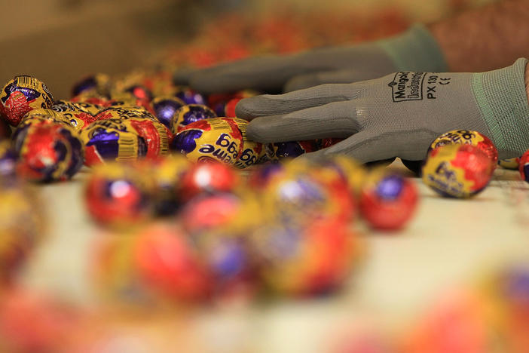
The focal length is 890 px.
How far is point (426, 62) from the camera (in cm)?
84.6
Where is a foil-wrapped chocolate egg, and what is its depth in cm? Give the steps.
Position in the image: (457, 170)
Edges: (423, 170), (493, 169)
Apparent size = sqrt((493 - 423)^2 + (170 - 169)^2) = 70 px
Real size: about 4.3 cm
Distance from the camera = focal length * real size / apparent size = 890 * 4.3 / 70 = 54.7 cm
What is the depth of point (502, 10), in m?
0.873
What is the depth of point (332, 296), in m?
0.421
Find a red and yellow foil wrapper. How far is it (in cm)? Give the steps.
Position in the image: (150, 268)
Edges: (97, 263), (209, 272)
Apparent size = sqrt((209 - 97)^2 + (272 - 263)^2) = 112 px
Real size: about 5.1 cm
Distance from the camera = focal length * real size / apparent size = 890 * 5.1 / 112 = 40.5 cm
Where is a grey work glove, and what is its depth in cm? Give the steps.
Position in the image: (321, 65)
Edges: (178, 84), (438, 50)
Apparent size = sqrt((438 - 178)^2 + (84 - 50)^2) = 262 px
Real size: about 23.6 cm
Distance from the camera = focal length * real size / apparent size = 890 * 23.6 / 262 = 80.2 cm
